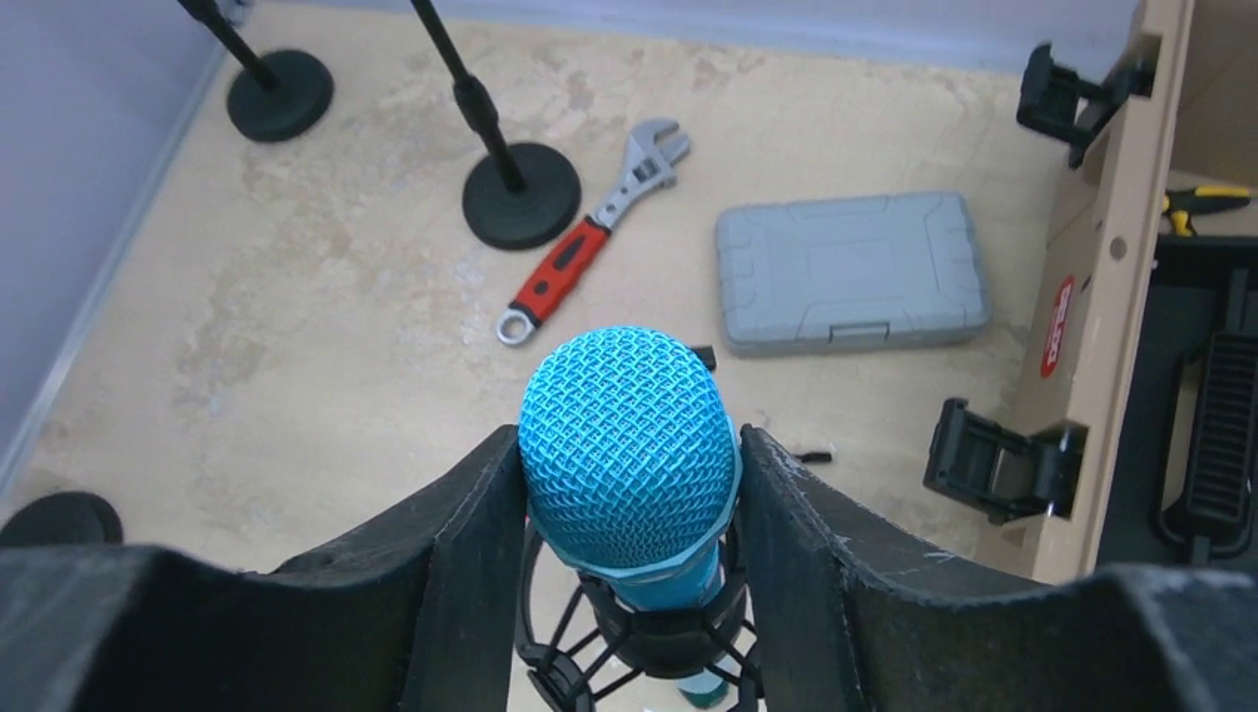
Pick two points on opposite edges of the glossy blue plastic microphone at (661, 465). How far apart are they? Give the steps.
True size ≈ 4.5 cm
Edges: (526, 485), (739, 455)
Size in pixels = √((739 − 526)² + (485 − 455)²) = 215 px
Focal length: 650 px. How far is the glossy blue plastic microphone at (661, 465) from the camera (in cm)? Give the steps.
Depth = focal length × true size / size in pixels = 650 × 4.5 / 215 = 13.6 cm
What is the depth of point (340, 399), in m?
0.55
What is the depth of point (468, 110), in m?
0.47
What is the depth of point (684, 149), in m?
0.58
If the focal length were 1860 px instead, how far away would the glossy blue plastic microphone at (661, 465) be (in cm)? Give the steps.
Depth = focal length × true size / size in pixels = 1860 × 4.5 / 215 = 38.9 cm
